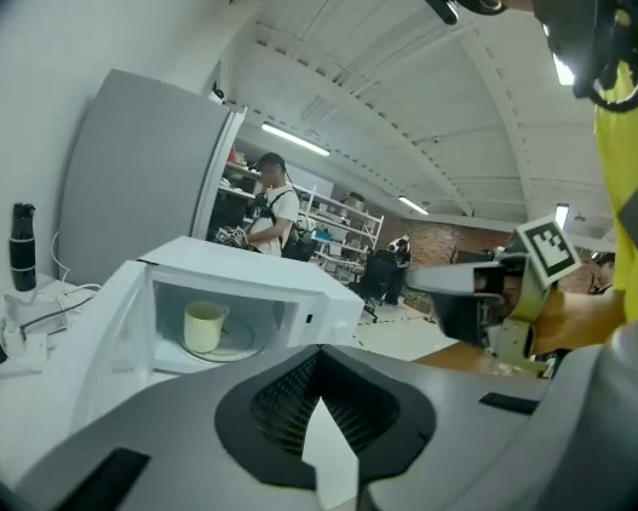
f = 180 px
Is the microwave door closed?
No, the microwave door is open.
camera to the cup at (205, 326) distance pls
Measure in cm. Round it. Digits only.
34
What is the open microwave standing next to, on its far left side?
A tall grey cabinet or fridge
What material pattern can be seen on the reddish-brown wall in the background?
Brick
